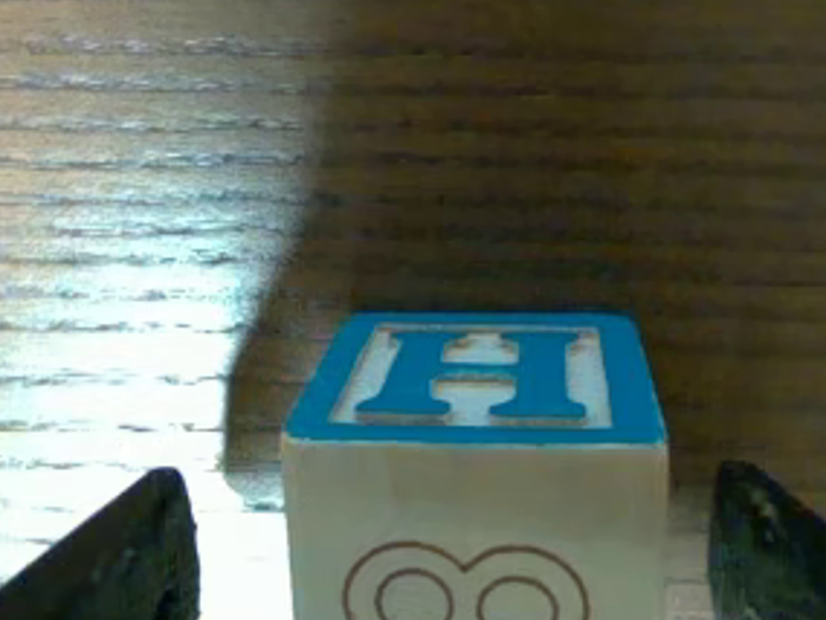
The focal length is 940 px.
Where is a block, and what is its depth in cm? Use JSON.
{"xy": [473, 436], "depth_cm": 7.2}
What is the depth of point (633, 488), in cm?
7.0
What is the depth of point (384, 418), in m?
0.075
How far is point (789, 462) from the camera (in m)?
0.100
